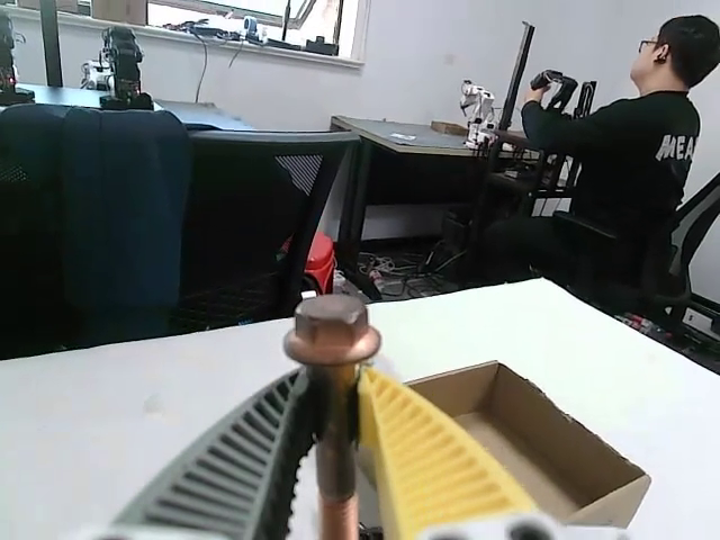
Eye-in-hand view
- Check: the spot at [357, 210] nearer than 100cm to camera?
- No.
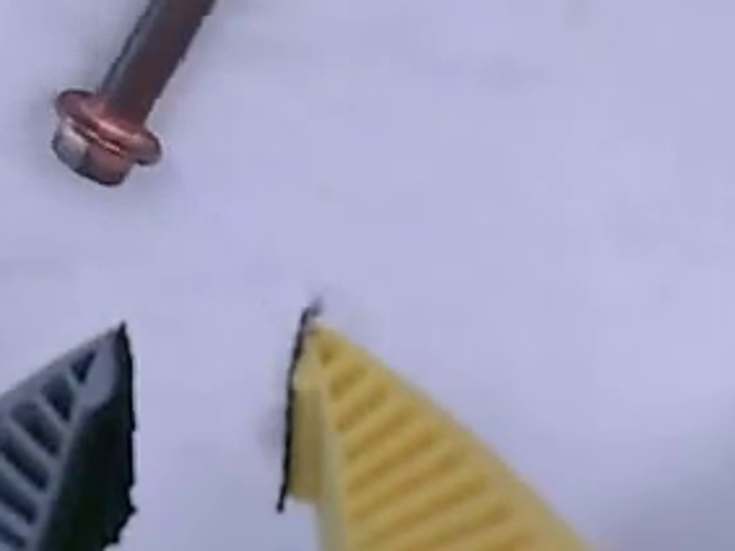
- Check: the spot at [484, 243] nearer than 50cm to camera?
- Yes.
